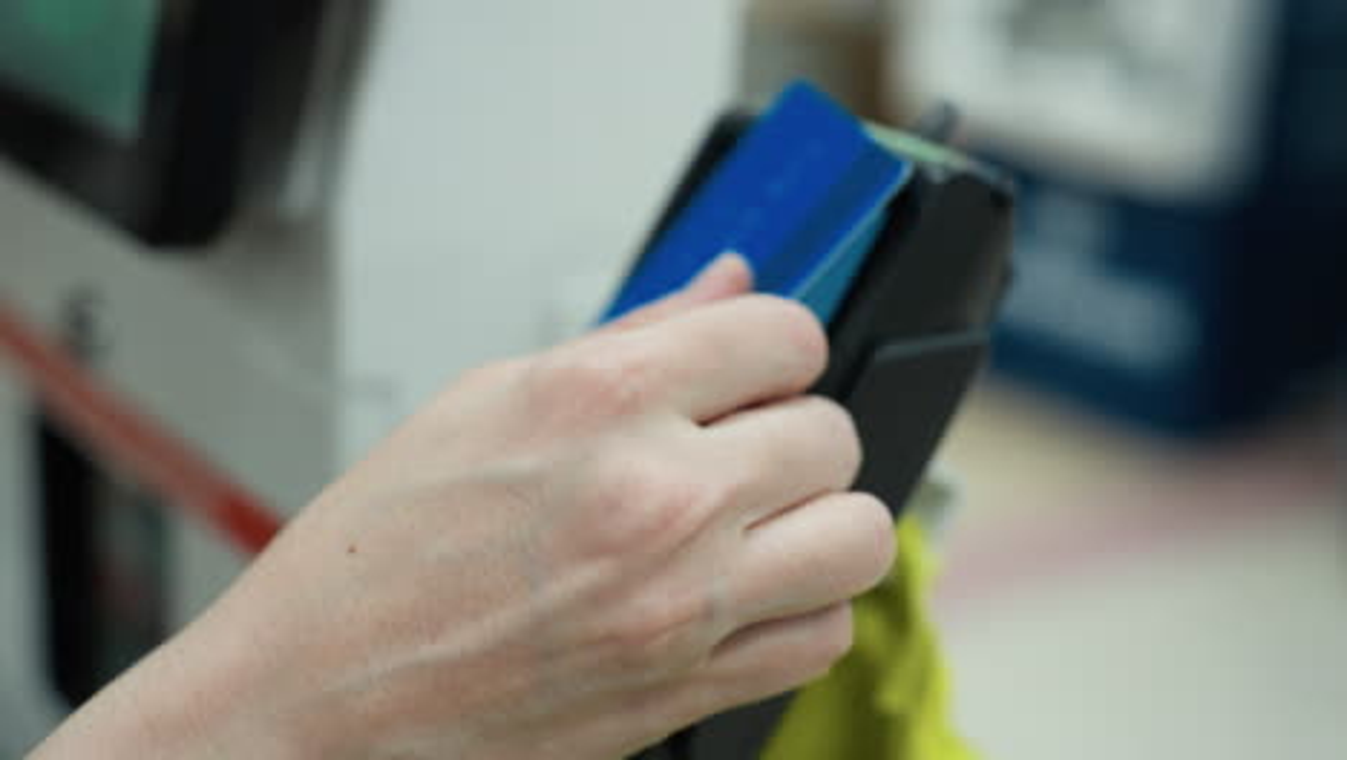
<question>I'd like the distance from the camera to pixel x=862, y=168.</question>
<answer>505 mm or so.</answer>
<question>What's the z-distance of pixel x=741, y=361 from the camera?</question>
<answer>Roughly 487 mm.</answer>
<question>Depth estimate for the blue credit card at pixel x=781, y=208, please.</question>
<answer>Roughly 519 mm from the viewpoint.</answer>
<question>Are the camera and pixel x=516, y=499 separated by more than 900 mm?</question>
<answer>nope</answer>
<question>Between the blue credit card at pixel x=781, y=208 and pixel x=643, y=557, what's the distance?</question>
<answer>Looks like 85 mm.</answer>
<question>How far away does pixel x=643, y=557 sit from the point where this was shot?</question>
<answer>470 mm or so.</answer>
